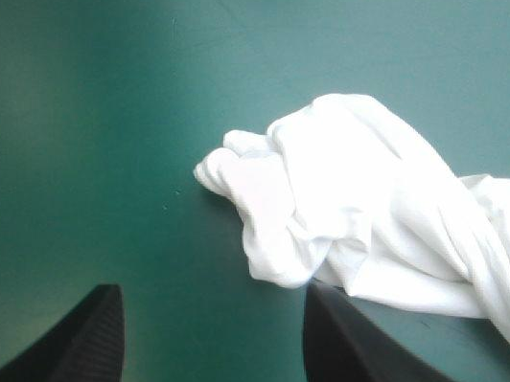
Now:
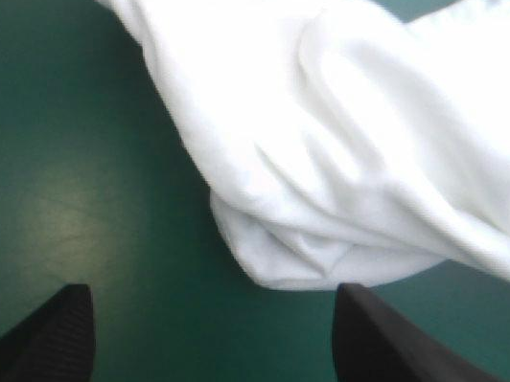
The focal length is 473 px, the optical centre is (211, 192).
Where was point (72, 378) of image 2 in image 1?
on the gripper
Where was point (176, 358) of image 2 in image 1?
[158, 349]
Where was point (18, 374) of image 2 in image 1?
on the gripper
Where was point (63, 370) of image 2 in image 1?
on the gripper
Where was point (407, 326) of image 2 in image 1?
on the gripper
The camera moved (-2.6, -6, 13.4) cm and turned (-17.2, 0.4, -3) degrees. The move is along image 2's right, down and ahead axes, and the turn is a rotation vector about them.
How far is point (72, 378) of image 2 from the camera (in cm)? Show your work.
Same point in image 1: it moves with the camera, so can't triangulate
Depth ≈ 10.4 cm
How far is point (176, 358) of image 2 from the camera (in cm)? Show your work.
Same point in image 1: (158, 349)
Lens distortion: small
Without the rotation = (158, 349) rotated by (17.2, -0.4, 3) degrees = (153, 199)
Disparity in y = 199 - 358 = -159 px
Pixels from centre = 199 - 192 = 7 px
Depth = (focal length * move down - pixels from centre * move ahead) / disparity = (473 * (-6) - 7 * 13.4) / (-159) = (-2838 - 93.8) / (-159) = -2931.8 / (-159) = 18.4 cm
